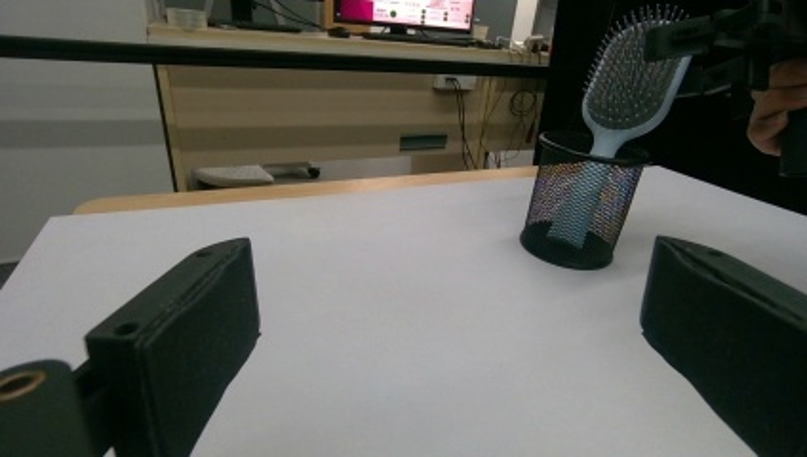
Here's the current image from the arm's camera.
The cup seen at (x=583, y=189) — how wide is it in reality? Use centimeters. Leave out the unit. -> 7.7
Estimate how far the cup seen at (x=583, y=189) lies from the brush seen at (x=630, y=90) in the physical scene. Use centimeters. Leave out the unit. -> 10.2
